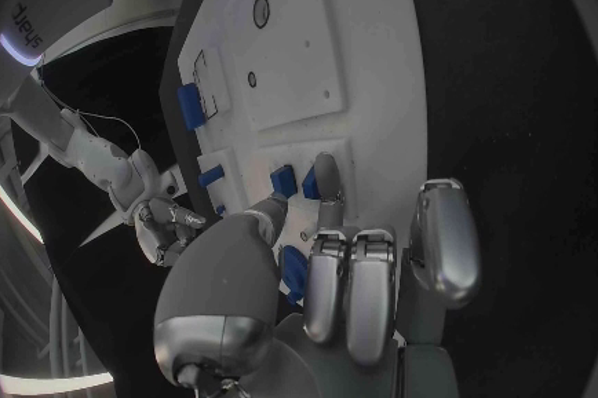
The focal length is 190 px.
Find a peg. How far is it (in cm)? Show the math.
Location: (279, 182)
Edge pixels: (271, 185), (296, 179)
Span in the image = √((296 - 271)² + (185 - 179)²) = 26 px
Actual span ≈ 2.1 cm
Depth = focal length × actual span / span in the image = 190 × 2.1 / 26 = 15.3 cm
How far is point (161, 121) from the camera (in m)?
1.26
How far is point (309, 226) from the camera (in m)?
0.18
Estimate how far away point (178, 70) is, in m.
0.31
